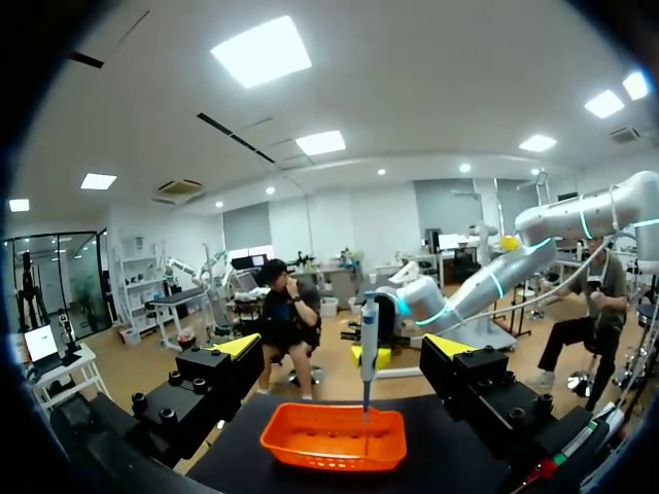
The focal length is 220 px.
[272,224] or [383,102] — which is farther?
[272,224]

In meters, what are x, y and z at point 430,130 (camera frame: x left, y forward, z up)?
(-1.272, 2.498, 1.793)

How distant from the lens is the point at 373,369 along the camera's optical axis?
302mm

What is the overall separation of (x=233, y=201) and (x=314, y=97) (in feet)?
12.396

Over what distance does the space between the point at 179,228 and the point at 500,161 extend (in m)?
7.377

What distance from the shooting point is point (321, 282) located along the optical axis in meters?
4.068

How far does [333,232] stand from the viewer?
5128 mm

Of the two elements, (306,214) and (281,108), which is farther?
(306,214)

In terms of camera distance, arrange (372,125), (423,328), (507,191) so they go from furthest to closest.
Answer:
1. (507,191)
2. (372,125)
3. (423,328)

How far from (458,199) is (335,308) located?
4.059 meters

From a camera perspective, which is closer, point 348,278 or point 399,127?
point 399,127

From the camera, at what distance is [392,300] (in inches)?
16.38

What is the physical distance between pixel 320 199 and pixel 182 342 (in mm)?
4205

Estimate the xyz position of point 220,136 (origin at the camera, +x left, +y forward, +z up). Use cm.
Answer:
(137.1, 195.5, 139.8)

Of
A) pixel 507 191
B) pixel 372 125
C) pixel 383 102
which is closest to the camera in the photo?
pixel 383 102

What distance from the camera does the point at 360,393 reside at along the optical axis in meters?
1.571

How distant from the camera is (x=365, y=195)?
199.07 inches

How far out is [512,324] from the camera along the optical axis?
1.712 meters

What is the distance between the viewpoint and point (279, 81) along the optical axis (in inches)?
53.02

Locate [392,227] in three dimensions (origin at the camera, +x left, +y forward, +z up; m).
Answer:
(-1.246, 5.046, 0.706)

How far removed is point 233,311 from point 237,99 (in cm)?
276.0

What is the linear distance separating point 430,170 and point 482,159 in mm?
1200

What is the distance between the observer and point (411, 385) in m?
1.548
